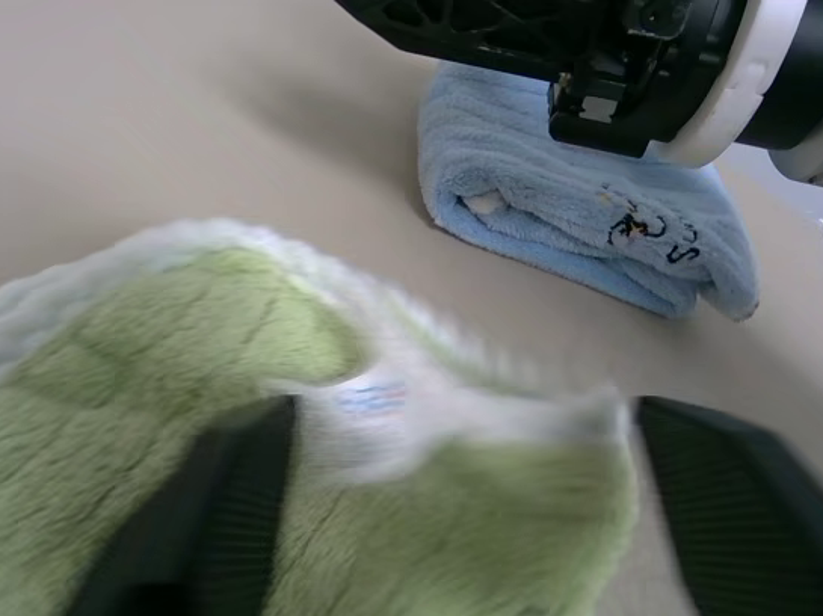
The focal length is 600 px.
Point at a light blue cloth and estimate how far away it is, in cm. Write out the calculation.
Location: (648, 233)
Edge pixels: (420, 130), (752, 255)
Size in the image = sqrt((752 - 420)^2 + (255 - 130)^2) = 355 px
Physical size ≈ 15.7 cm
Distance from the camera = focal length * physical size / size in the image = 600 * 15.7 / 355 = 26.5 cm
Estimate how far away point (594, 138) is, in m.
0.16
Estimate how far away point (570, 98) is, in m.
0.16
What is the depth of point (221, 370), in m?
0.11
